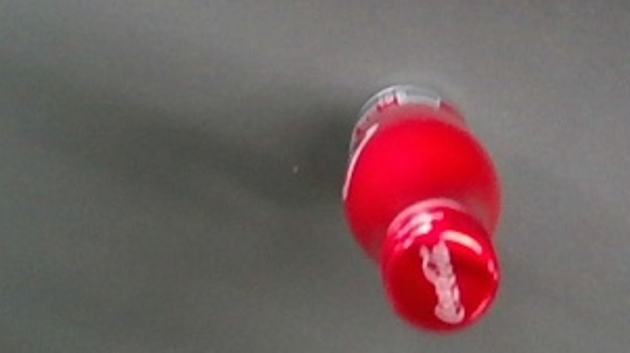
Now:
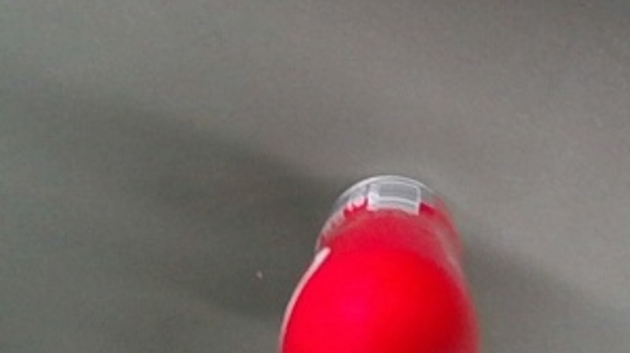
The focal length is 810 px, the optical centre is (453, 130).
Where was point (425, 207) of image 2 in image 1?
[446, 106]
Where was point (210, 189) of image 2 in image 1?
[254, 93]
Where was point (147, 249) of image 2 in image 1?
[199, 145]
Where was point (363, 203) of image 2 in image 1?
[392, 101]
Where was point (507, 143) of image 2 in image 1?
[509, 58]
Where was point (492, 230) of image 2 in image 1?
[495, 134]
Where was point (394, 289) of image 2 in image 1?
[437, 146]
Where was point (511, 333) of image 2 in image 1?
[509, 222]
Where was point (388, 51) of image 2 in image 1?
out of view
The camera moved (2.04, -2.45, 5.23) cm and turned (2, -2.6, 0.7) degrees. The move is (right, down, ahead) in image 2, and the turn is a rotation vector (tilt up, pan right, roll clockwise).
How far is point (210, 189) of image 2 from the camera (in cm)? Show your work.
Match in image 1: (254, 93)
Lens distortion: small
Without the rotation = (254, 93) rotated by (-2, 2.6, -0.7) degrees = (292, 124)
Shift in x = 292 − 210 = 82 px
Pixels from centre = 292 − 453 = -161 px
Depth = (focal length × move right − pixels from centre × move ahead) / shift = (810 × 2.04 − (-161) × 5.23) / 82 = (1652.4 − (-842.03)) / 82 = 2494.43 / 82 = 30.4 cm
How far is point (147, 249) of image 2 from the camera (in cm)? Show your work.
Match in image 1: (199, 145)
Lens distortion: small
Without the rotation = (199, 145) rotated by (-2, 2.6, -0.7) degrees = (239, 176)
Shift in x = 239 − 147 = 92 px
Pixels from centre = 239 − 453 = -214 px
Depth = (focal length × move right − pixels from centre × move ahead) / shift = (810 × 2.04 − (-214) × 5.23) / 92 = (1652.4 − (-1119.22)) / 92 = 2771.62 / 92 = 30.1 cm
